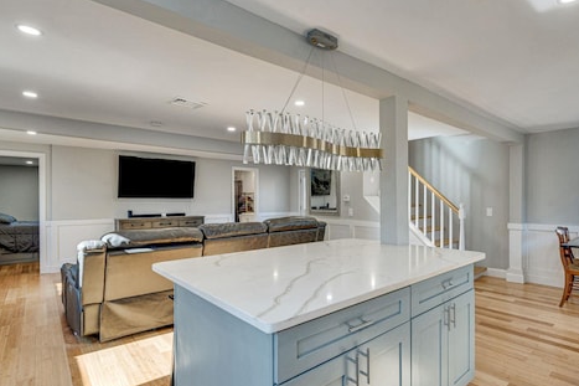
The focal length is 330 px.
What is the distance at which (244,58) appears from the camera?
2.69m

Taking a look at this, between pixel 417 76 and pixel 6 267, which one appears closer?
pixel 417 76

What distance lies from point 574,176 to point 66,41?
585cm

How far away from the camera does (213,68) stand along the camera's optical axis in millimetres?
2941

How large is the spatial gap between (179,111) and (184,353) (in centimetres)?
333

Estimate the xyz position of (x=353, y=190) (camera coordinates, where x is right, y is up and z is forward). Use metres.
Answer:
(1.30, 0.04, 6.44)

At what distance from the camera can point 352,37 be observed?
2153 millimetres

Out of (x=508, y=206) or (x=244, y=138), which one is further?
(x=508, y=206)

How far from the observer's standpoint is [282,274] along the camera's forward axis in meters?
1.71

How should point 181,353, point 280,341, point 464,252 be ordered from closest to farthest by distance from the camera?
point 280,341 → point 181,353 → point 464,252

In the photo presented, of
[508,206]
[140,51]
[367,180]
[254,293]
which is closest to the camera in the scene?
[254,293]

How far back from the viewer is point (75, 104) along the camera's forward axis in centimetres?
417

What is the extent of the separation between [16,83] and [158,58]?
1.67 metres

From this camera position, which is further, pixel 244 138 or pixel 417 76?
pixel 417 76

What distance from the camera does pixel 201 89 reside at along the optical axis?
11.5 ft

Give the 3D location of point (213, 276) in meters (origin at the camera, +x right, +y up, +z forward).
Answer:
(-0.36, -0.42, 1.70)

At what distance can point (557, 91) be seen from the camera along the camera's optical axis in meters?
2.96

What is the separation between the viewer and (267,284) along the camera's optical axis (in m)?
1.52

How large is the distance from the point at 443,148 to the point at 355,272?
15.8ft

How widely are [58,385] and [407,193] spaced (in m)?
2.93

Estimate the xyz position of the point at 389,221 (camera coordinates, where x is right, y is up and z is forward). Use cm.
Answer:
(85, -24, 268)

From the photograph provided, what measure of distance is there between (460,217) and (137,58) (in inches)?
169

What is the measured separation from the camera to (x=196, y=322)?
1.58m
